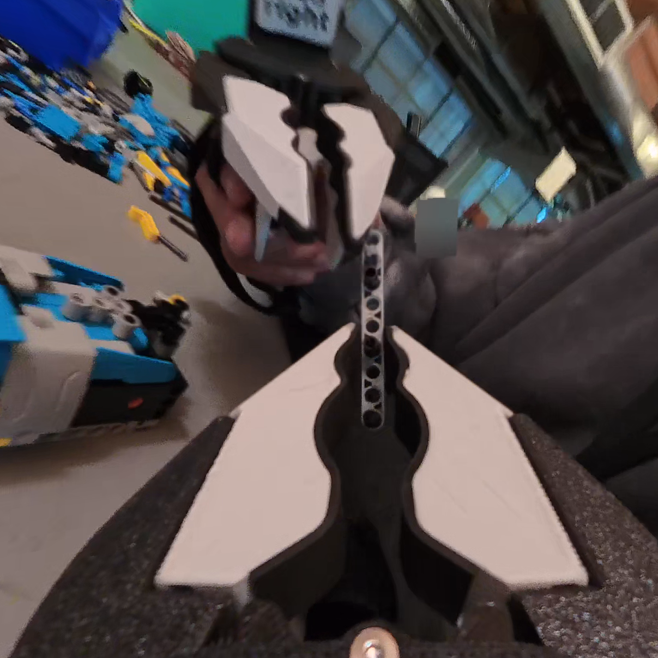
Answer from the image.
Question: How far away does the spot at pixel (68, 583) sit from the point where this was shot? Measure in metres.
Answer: Around 0.065 m.

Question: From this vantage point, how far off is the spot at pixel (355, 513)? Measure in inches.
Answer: The spot at pixel (355, 513) sits about 9.3 in away.

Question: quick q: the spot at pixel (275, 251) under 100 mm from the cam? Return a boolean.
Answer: False

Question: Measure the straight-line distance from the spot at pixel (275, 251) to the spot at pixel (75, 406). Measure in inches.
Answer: About 5.0 in, straight-line.

